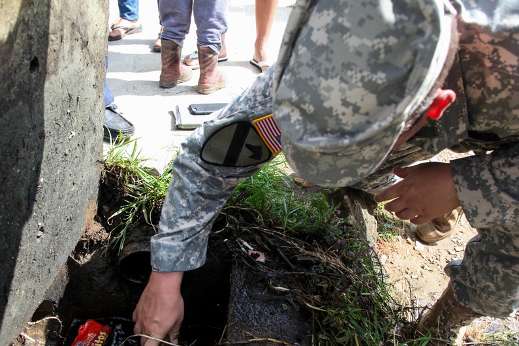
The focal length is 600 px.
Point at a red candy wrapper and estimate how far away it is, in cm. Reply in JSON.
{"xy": [89, 340], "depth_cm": 149.7}
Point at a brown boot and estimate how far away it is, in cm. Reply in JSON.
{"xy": [446, 322], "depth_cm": 141.1}
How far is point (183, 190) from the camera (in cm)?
125.4
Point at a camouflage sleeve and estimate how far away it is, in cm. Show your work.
Position in the image: (204, 185)
Opposite edges: (160, 271), (274, 65)
Apparent size = sqrt((274 - 160)^2 + (271 - 65)^2) = 235 px
Real size ≈ 48.8 cm
Depth = focal length * real size / apparent size = 600 * 48.8 / 235 = 124.6 cm
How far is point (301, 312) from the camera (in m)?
1.34
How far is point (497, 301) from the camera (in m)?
1.29
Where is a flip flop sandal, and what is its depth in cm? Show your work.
Position in the image: (196, 60)
Opposite edges: (183, 61), (227, 59)
Apparent size = sqrt((227 - 183)^2 + (61 - 59)^2) = 44 px
Real size ≈ 17.8 cm
Depth = focal length * real size / apparent size = 600 * 17.8 / 44 = 242.7 cm
